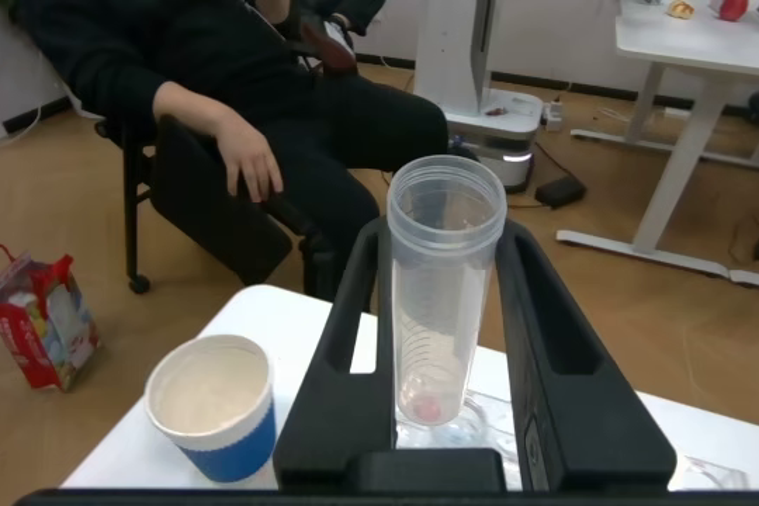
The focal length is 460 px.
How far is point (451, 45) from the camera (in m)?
1.703
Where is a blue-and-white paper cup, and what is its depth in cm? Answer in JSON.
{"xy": [214, 408], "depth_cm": 28.8}
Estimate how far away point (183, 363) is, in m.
0.299
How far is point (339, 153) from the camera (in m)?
1.155
